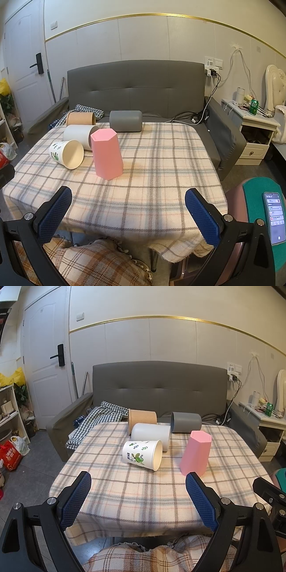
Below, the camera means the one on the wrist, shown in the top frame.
**Question:** What's the distance to the tan cup at column 81, row 119 from the camera position? Answer in cm.
**Answer:** I'd estimate 41.5 cm.

**Question:** From this photo, how wide is the grey cup at column 126, row 121? Answer in cm.
**Answer:** Something like 7.0 cm.

**Question:** How far from the tan cup at column 81, row 119 is the plain white cup at column 80, row 136? Answer in cm.
**Answer:** Around 9.7 cm.

**Question:** checking depth order, the grey cup at column 126, row 121 or the plain white cup at column 80, row 136 nearer the camera?
**Answer:** The plain white cup is the nearer one.

**Question:** how long the grey cup at column 126, row 121 is? Answer in cm.
**Answer:** 10.4 cm, roughly.

